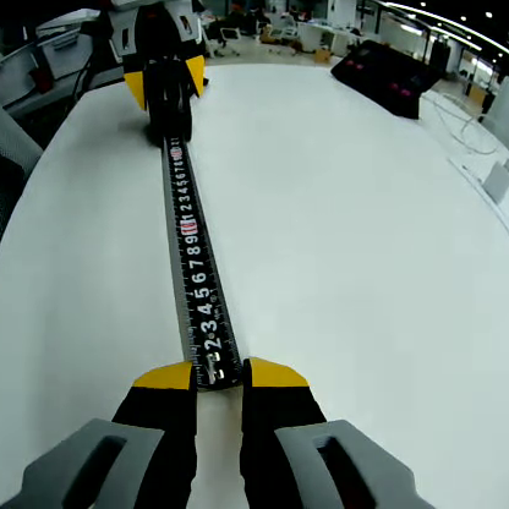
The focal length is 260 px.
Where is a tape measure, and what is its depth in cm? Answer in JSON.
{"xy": [202, 310], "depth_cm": 13.7}
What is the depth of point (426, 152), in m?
0.268
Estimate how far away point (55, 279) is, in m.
0.163
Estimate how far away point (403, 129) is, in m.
0.307
